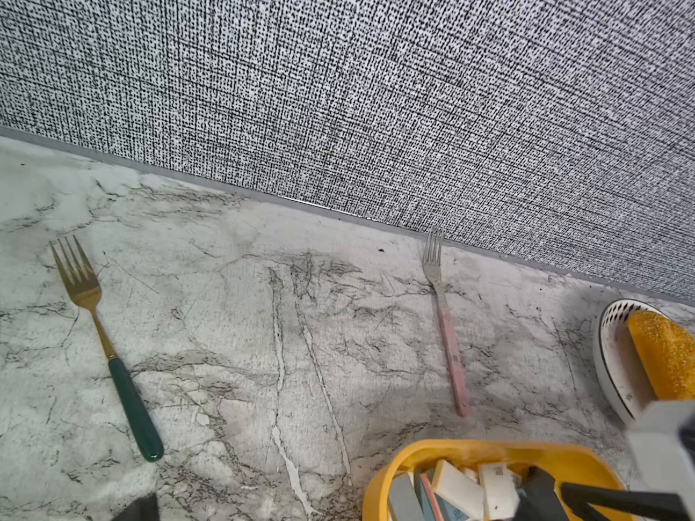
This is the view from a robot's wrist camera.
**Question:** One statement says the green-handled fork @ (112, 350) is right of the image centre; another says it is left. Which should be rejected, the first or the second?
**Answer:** the first

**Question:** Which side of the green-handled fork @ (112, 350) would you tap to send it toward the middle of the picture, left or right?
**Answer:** left

